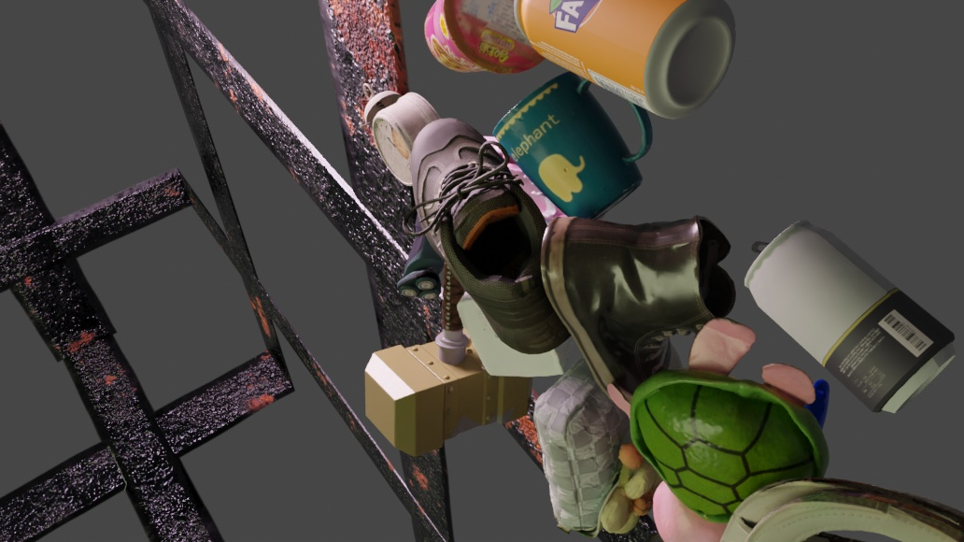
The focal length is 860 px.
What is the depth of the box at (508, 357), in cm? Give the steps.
Endpoints: (457, 305), (580, 359)
Actual size ≈ 14.2 cm
Apparent size = sqrt((580 - 457)^2 + (359 - 305)^2) = 134 px
Depth = focal length * actual size / apparent size = 860 * 14.2 / 134 = 91.1 cm
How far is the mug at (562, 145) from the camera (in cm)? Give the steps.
Endpoints: (537, 88), (631, 193)
Actual size ≈ 11.0 cm
Apparent size = sqrt((631 - 537)^2 + (193 - 88)^2) = 141 px
Depth = focal length * actual size / apparent size = 860 * 11.0 / 141 = 67.1 cm
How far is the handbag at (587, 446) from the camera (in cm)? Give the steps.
Endpoints: (569, 367), (601, 530)
Actual size ≈ 16.7 cm
Apparent size = sqrt((601 - 569)^2 + (530 - 367)^2) = 166 px
Depth = focal length * actual size / apparent size = 860 * 16.7 / 166 = 86.5 cm
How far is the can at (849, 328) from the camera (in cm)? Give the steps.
Endpoints: (756, 243), (919, 391)
Actual size ≈ 13.4 cm
Apparent size = sqrt((919 - 756)^2 + (391 - 243)^2) = 220 px
Depth = focal length * actual size / apparent size = 860 * 13.4 / 220 = 52.4 cm
